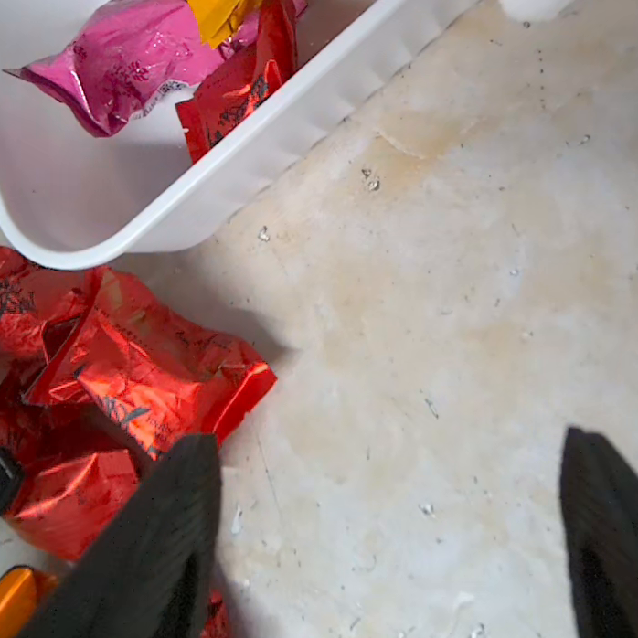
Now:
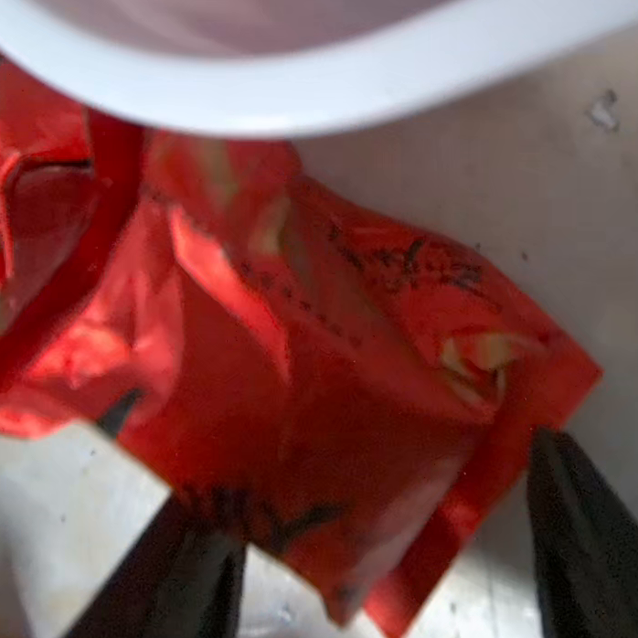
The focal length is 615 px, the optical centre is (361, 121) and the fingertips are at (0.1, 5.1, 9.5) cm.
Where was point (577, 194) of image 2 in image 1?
[261, 268]
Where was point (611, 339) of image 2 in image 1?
[281, 317]
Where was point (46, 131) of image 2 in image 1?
[54, 310]
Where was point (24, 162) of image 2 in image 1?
[47, 324]
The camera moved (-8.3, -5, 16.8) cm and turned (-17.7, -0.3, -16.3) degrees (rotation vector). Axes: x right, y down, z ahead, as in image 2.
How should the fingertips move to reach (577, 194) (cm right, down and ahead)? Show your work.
Same point in image 1: (261, 268)
Lens distortion: small
With the camera's turn undone = (261, 268) rotated by (17.7, 0.3, 16.3) degrees = (256, 45)
Shift in x = 256 - 577 = -321 px
Pixels from centre = 256 - 361 = -105 px
Depth = (focal length * move right - pixels from centre * move ahead) / shift = (615 * (-8.3) - (-105) * 16.8) / (-321) = (-5104.5 - (-1764)) / (-321) = -3340.5 / (-321) = 10.4 cm
Right of the camera = (x - centre x) * depth / focal length = (577 - 361) * 10.4 / 615 = 3.7 cm
Down from the camera = (y - centre y) * depth / focal length = (194 - 121) * 10.4 / 615 = 1.2 cm
Offset = (right, down, depth) - fingertips = (3.7, 1.2, 10.4) - (0.1, 5.1, 9.5) = (3.6, -3.9, 0.9) cm
Between the fingers? no
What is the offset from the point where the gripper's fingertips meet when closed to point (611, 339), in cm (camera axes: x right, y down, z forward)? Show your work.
Same point in image 1: (281, 317)
Lens distortion: small
With the camera's turn undone = (281, 317) rotated by (17.7, 0.3, 16.3) degrees = (264, 95)
Shift in x = 264 - 611 = -347 px
Pixels from centre = 264 - 361 = -97 px
Depth = (focal length * move right - pixels from centre * move ahead) / shift = (615 * (-8.3) - (-97) * 16.8) / (-347) = (-5104.5 - (-1629.6)) / (-347) = -3474.9 / (-347) = 10.0 cm
Right of the camera ≈ 4.0 cm
Down from the camera ≈ 3.3 cm
Offset = (right, down, depth) - fingertips = (4.0, 3.3, 10.0) - (0.1, 5.1, 9.5) = (3.9, -1.8, 0.5) cm
Between the fingers? maybe
